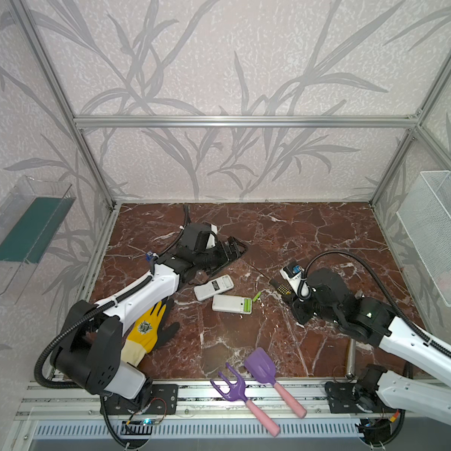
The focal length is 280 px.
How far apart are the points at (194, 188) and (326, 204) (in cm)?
59.8
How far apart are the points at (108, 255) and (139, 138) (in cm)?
46.1
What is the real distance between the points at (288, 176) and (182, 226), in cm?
67.1
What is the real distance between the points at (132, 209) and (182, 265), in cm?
70.2
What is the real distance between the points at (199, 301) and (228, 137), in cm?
61.1
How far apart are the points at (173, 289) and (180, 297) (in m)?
0.374
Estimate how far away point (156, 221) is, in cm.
117.9
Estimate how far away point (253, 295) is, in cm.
96.1
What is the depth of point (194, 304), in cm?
93.9
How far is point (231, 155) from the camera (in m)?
1.115
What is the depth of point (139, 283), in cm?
54.4
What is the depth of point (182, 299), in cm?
94.6
